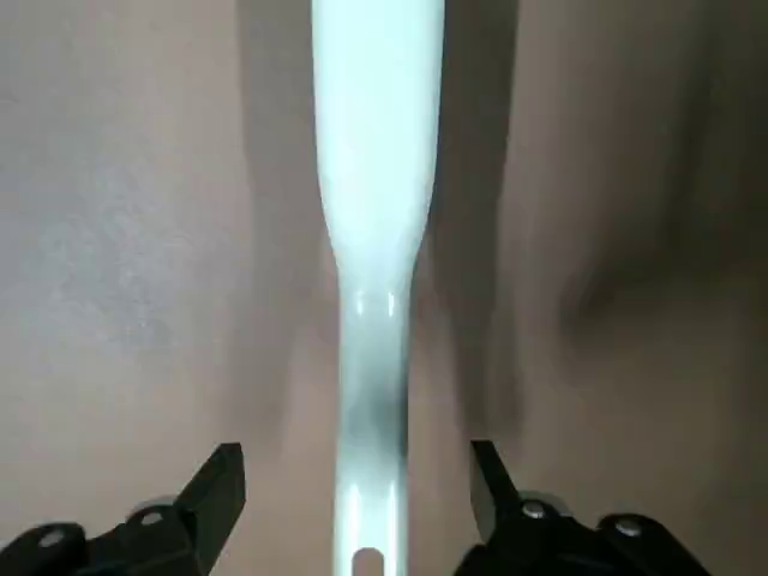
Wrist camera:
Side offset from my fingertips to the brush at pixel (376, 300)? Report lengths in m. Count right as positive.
0.005
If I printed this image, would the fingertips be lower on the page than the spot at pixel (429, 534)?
no
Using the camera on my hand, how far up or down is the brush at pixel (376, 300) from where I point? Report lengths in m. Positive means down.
-0.051
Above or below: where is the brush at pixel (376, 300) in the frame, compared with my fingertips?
above
